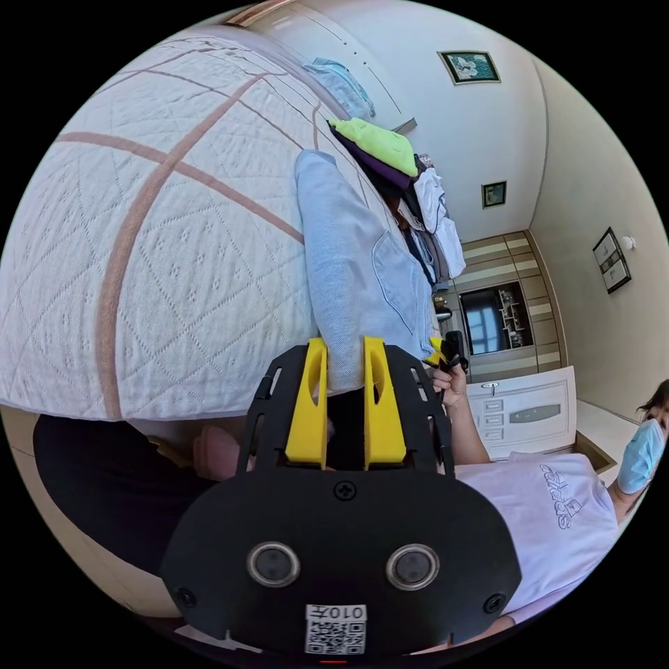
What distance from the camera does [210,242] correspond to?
0.119m

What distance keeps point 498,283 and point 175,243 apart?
5.127 meters

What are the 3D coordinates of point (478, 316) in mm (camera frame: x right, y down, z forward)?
(3160, -594, 3687)

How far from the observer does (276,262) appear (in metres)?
0.172

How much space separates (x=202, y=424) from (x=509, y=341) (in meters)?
5.045

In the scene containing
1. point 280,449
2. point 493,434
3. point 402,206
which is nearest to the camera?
point 280,449

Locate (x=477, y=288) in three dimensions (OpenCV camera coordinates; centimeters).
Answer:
(317.1, -122.7, 364.5)

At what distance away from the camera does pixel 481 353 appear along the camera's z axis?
362.4cm

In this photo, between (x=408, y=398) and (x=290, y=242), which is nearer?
(x=408, y=398)

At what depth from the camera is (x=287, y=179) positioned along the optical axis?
19.4cm

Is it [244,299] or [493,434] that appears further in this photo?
[493,434]

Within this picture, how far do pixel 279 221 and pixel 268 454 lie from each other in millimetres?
207

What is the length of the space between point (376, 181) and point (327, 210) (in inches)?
26.88

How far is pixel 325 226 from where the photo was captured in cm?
18.5

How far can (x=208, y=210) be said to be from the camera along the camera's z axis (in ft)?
0.373

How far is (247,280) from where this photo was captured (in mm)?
147

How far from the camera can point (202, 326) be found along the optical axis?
4.71 inches

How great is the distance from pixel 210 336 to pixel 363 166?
0.810m

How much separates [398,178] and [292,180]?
2.166 ft

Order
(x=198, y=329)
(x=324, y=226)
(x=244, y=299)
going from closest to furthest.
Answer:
(x=198, y=329), (x=244, y=299), (x=324, y=226)

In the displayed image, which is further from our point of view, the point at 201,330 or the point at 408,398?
the point at 201,330

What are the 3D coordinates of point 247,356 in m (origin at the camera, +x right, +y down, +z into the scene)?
(-0.077, 0.012, 0.157)

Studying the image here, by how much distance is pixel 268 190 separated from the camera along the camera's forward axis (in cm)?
16.8
